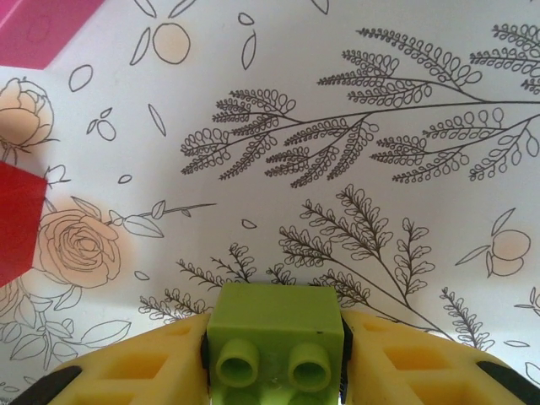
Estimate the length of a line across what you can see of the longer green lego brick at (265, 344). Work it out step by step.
True size ≈ 3.1 cm
Edges: (209, 344), (342, 344)
Size in the image = 342 - 209 = 133 px
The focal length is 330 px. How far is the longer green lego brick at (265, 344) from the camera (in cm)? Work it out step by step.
Distance from the camera = focal length * true size / size in the image = 330 * 3.1 / 133 = 7.7 cm
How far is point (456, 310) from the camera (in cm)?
9.2
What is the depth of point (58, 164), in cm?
9.1
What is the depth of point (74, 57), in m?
0.081
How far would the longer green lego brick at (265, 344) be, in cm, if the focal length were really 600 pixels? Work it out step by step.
Distance from the camera = focal length * true size / size in the image = 600 * 3.1 / 133 = 14.0 cm
